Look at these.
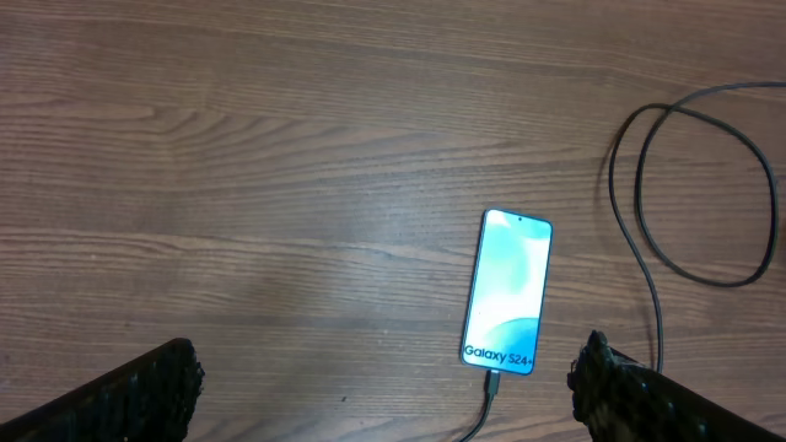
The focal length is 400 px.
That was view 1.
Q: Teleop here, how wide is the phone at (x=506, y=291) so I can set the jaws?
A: The phone at (x=506, y=291) has a width of 7.6 centimeters.
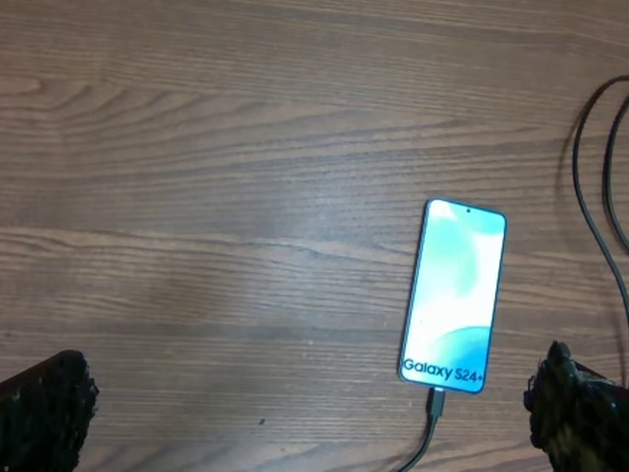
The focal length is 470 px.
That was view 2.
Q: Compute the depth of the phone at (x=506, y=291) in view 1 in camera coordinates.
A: The phone at (x=506, y=291) in view 1 has a depth from the camera of 40.2 centimeters.
